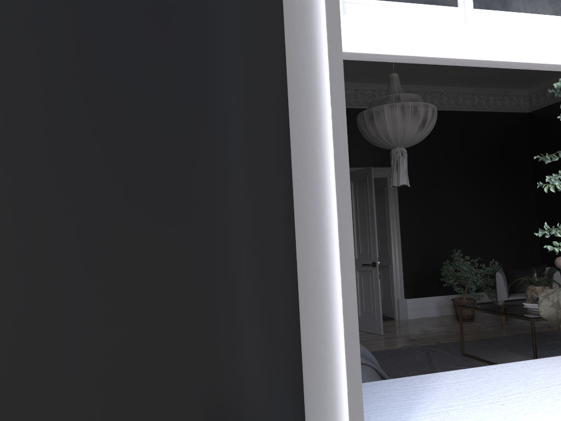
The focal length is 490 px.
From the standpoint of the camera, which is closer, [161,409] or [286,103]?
[161,409]

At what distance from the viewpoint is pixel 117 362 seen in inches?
41.3

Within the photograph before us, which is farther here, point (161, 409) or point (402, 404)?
point (402, 404)

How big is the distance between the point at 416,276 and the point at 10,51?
25.5 feet

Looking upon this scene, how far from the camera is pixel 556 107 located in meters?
8.35

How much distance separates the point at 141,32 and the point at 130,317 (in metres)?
0.64

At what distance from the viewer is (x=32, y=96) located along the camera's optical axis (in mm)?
1036

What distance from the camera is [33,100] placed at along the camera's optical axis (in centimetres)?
104

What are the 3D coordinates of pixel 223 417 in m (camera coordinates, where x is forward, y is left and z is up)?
(1.10, 0.13, -0.45)

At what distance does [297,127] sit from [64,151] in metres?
0.52

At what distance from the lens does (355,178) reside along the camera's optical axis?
23.6ft

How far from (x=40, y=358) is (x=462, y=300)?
7290mm

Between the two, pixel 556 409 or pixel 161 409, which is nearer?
pixel 161 409

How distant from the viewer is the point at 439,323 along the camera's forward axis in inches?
294

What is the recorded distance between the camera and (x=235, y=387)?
1113 mm

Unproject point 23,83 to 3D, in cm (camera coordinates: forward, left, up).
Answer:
(103, 55, 29)

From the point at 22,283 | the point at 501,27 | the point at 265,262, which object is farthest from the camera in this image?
the point at 501,27

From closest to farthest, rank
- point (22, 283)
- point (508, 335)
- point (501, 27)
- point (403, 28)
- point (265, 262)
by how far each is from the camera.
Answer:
point (22, 283)
point (265, 262)
point (403, 28)
point (501, 27)
point (508, 335)

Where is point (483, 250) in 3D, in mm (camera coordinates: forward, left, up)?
(8521, -3561, -526)

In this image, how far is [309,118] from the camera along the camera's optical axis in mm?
1044

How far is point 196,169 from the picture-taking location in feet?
3.67

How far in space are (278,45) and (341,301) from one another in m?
0.66

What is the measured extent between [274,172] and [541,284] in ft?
16.2
